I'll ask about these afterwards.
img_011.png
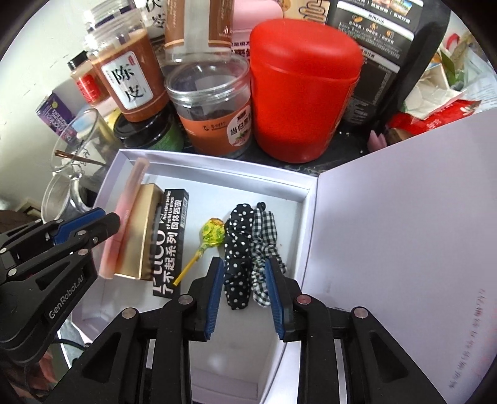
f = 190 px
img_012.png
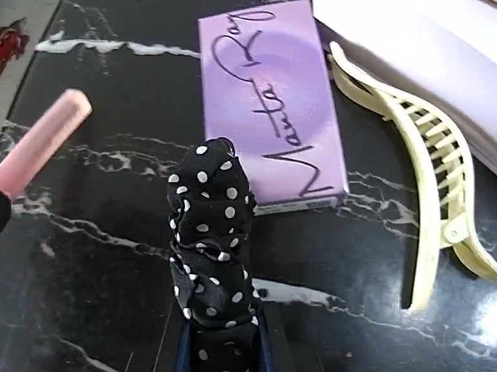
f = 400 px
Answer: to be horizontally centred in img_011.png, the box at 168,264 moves right.
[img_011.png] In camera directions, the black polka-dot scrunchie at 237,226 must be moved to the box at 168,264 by 7.0cm to the left, 3.9cm down and 0.4cm forward.
